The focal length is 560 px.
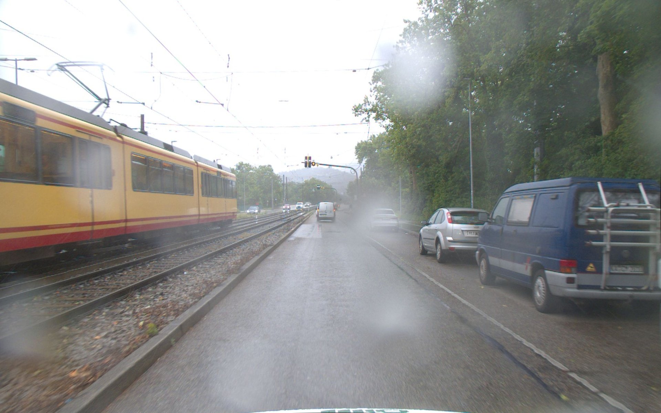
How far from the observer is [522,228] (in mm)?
9443

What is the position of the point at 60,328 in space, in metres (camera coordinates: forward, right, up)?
(6.67, -3.31, -1.44)

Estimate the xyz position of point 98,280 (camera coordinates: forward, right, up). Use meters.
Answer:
(11.49, -4.90, -1.53)

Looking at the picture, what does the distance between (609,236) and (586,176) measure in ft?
3.03

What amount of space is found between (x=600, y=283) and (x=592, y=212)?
5.73ft

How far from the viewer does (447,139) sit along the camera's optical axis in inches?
1701

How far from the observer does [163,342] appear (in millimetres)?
5772

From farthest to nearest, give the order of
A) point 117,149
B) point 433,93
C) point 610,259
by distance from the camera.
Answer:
point 433,93 > point 117,149 > point 610,259

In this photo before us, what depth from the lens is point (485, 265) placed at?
1128 centimetres

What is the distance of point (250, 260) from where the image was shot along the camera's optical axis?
13953 mm

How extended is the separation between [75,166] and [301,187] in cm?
4495

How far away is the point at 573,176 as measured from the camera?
801 centimetres

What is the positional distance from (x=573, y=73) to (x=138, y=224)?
19.5 metres

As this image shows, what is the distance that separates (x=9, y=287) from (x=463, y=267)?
33.0 ft

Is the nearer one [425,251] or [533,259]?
[533,259]

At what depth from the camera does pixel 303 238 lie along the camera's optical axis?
25.8 metres

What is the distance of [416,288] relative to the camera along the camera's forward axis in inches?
414

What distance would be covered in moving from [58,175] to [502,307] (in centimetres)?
977

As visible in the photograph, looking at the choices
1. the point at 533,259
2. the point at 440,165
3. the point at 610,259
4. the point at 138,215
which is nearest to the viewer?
the point at 610,259

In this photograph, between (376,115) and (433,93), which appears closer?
(433,93)

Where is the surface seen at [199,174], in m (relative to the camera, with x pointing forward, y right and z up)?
(26.20, -6.45, 1.29)

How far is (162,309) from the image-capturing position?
7.66 meters

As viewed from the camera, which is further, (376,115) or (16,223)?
(376,115)
